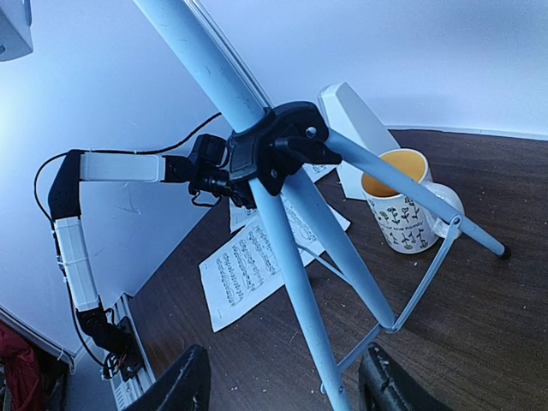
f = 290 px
the patterned mug at [409, 227] side relative to gripper (left/right) ... right
